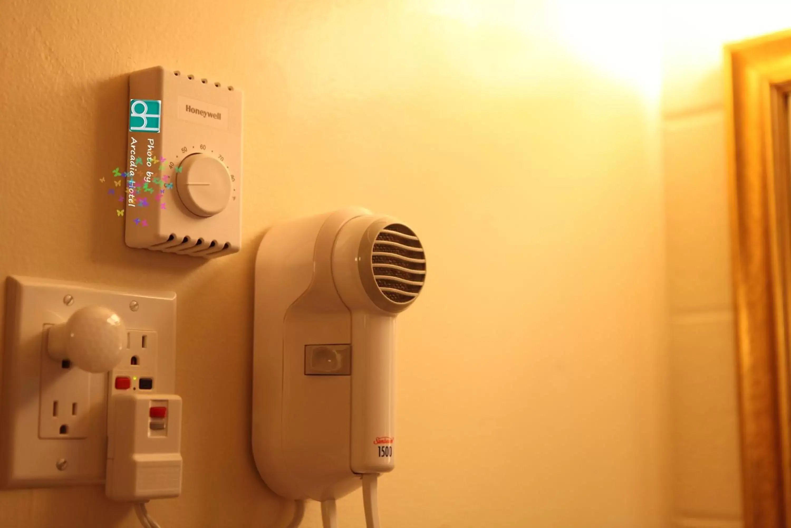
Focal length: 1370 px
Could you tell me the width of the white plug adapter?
42 mm
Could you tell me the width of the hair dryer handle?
26 mm
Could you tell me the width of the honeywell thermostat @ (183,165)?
76 mm
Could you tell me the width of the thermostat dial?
39 mm
